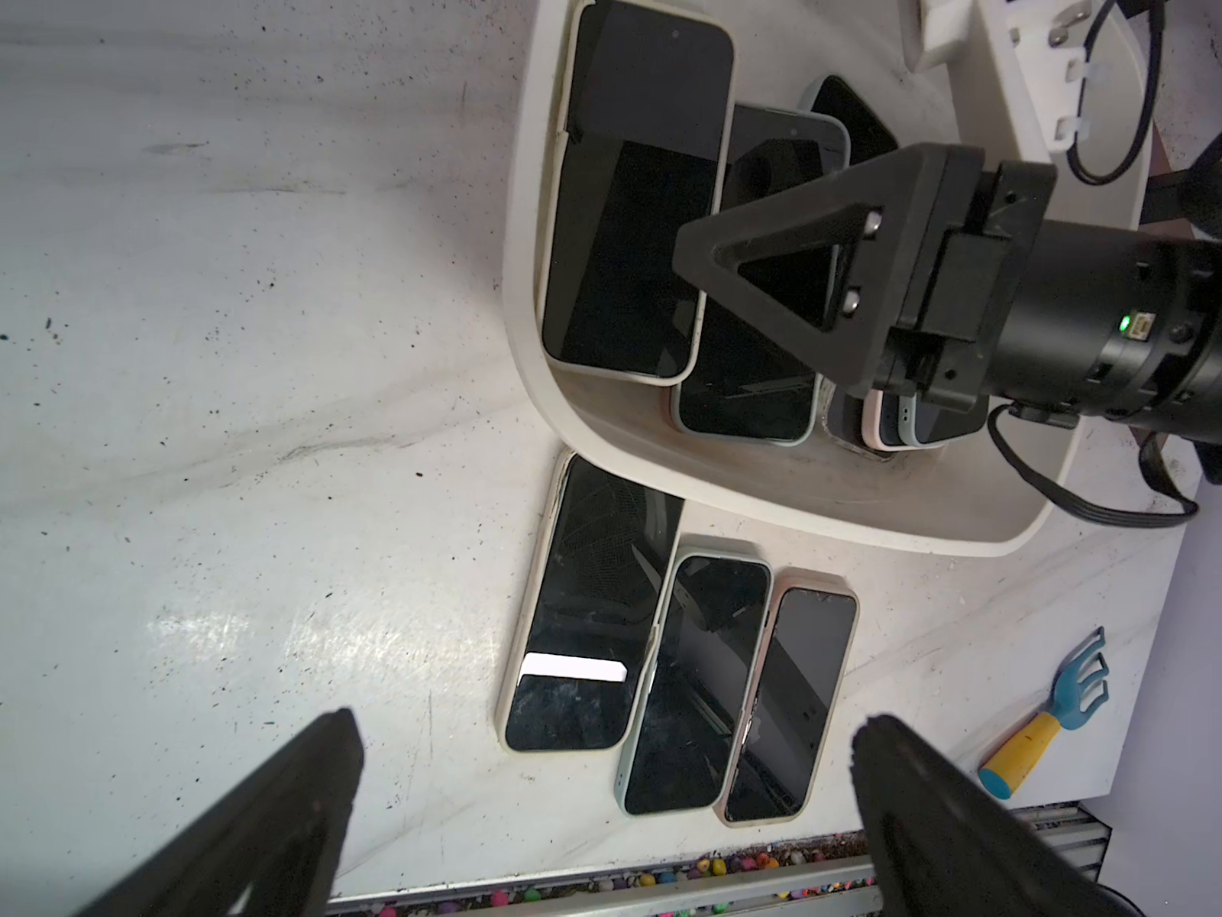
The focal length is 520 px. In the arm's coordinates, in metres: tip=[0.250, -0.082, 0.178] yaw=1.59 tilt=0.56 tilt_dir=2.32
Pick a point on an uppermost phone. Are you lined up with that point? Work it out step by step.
Uppermost phone: at (648, 62)
Spot straight below the gripper: (466, 531)
Gap right in the image: about 0.076 m
Gap up in the image: about 0.192 m
Image right, in the arm's axes = (cos(yaw), sin(yaw)) = (cos(1.59), sin(1.59)) = (-0.019, 1.000)
Image up, in the arm's axes = (-sin(yaw), cos(yaw)) = (-1.000, -0.019)
Move = gap right * image right + gap up * image up = 0.076 * (-0.019, 1.000) + 0.192 * (-1.000, -0.019) = (-0.193, 0.072) m
Target = tip + move = (0.250, -0.082) + (-0.193, 0.072) = (0.057, -0.010) m
Length of the move = sqrt((-0.193)^2 + 0.072^2) = 0.206 m
Lined up (within 0.02 m)? 0.206 >= 0.02, so no
